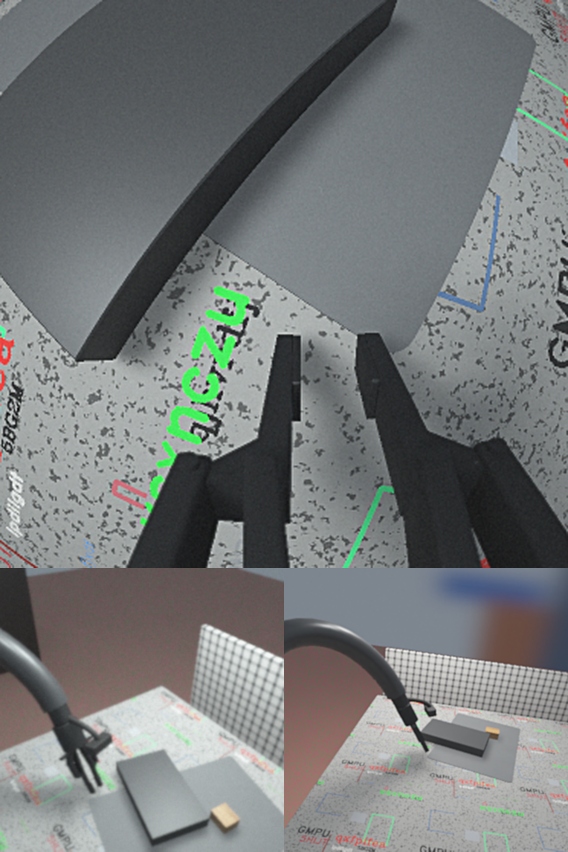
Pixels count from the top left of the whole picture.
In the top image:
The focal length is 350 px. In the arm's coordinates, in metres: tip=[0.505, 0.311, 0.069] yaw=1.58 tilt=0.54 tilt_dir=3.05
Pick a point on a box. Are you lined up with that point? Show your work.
Box: pixel (145, 138)
Where the gripper would land: (323, 351)
Error right in the image ≈ -0.067 m
Error up in the image ≈ 0.074 m
Image right, in the arm's axes = (cos(yaw), sin(yaw)) = (cos(1.58), sin(1.58)) = (-0.009, 1.000)
Image up, in the arm's axes = (-sin(yaw), cos(yaw)) = (-1.000, -0.009)
Move = error right × image right + error up × image up = -0.067 × (-0.009, 1.000) + 0.074 × (-1.000, -0.009) = (-0.073, -0.068) m
Goal = tip + move = (0.505, 0.311) + (-0.073, -0.068) = (0.432, 0.243) m
Distance to move = √((-0.073)² + (-0.068)²) = 0.100 m
Lined up (within 0.02 m)? 0.100 ≥ 0.02, so no
